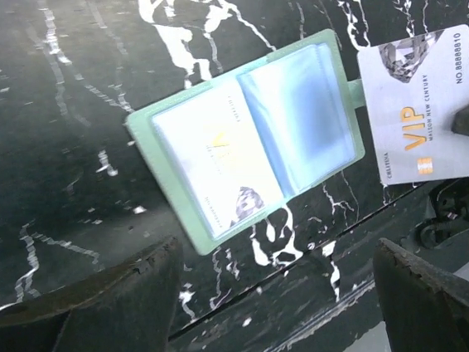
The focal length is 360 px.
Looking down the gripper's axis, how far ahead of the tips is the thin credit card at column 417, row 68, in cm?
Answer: Around 8.9 cm to go.
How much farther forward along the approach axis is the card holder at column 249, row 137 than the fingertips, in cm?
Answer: 11.1 cm.
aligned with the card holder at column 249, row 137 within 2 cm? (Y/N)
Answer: N.
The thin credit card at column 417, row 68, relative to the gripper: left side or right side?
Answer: Right for the thin credit card at column 417, row 68.
